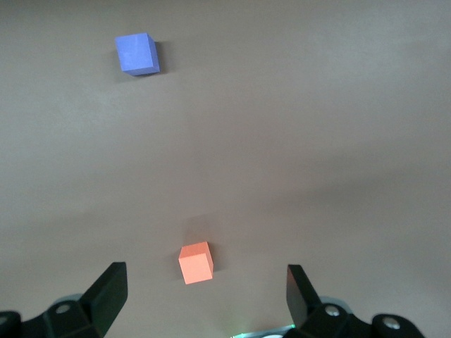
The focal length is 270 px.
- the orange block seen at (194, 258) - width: 69 millimeters.
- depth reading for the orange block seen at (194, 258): 589 millimeters.
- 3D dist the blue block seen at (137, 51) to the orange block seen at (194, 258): 432 millimeters.
